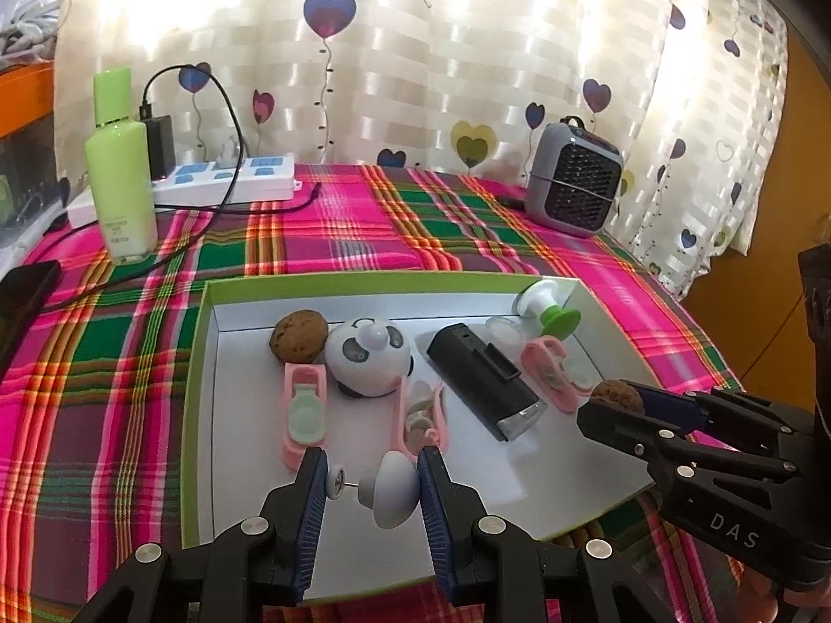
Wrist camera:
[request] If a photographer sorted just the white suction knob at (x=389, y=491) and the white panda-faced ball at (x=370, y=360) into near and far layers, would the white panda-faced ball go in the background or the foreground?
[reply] the background
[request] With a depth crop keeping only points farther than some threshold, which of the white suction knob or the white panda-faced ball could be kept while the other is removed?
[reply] the white panda-faced ball
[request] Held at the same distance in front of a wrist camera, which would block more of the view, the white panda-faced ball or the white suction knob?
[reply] the white panda-faced ball
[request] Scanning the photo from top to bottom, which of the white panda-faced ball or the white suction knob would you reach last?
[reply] the white suction knob
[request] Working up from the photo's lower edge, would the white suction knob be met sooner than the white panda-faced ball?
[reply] yes
